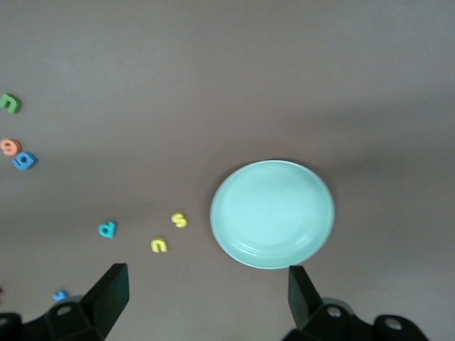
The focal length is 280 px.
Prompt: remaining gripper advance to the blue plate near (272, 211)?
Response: Roughly 30.2 cm.

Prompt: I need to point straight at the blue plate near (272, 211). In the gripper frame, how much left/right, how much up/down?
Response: It's 8.8 cm right and 4.3 cm down in the gripper's frame.

